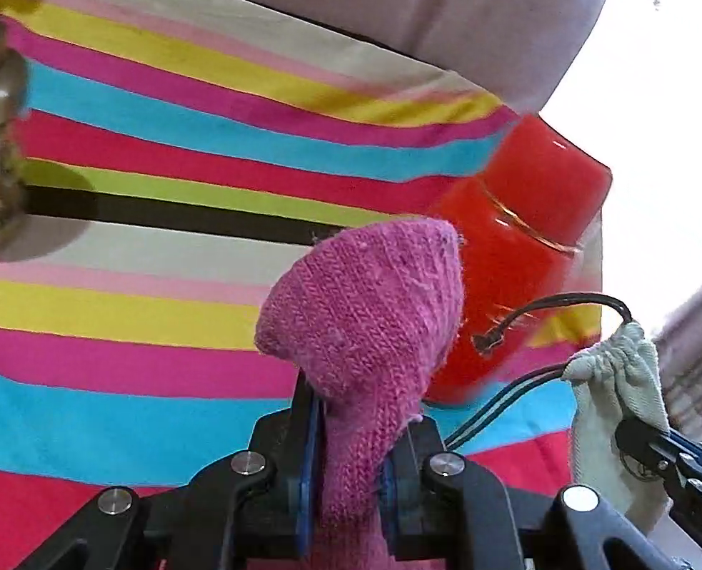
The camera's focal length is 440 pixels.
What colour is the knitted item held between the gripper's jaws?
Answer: The knitted item is pink.
distance from the pink knitted glove at (365, 333) to the striped cloth at (65, 340)? No need to be exact. Answer in a sentence.
Answer: The distance from the pink knitted glove at (365, 333) to the striped cloth at (65, 340) is 11 inches.
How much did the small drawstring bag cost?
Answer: I can't tell from the photo how much the drawstring bag cost.
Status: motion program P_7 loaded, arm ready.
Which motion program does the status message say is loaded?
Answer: The status message says motion program P_7 is loaded.
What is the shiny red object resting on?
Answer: The shiny red object is resting on a striped cloth.
